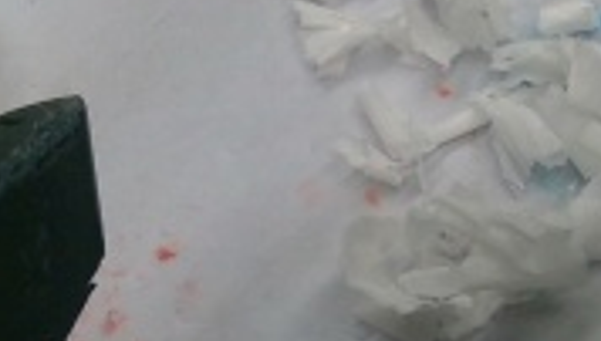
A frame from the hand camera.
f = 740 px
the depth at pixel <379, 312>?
0.137 m.
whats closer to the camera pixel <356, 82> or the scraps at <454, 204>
The scraps at <454, 204>.
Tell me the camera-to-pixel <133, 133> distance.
0.181 m.
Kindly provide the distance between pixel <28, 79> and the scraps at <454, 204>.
0.125 m.
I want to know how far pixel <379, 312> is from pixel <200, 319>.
0.037 m.
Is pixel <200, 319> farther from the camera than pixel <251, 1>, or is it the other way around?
Pixel <251, 1>.
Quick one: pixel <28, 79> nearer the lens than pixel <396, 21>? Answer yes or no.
No.
